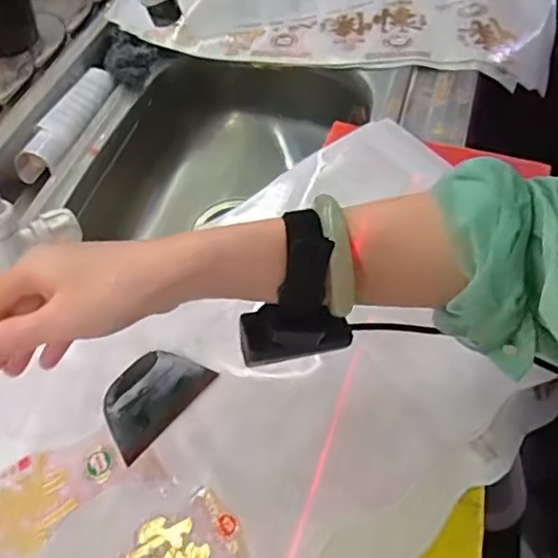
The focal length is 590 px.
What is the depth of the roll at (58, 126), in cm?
69.9
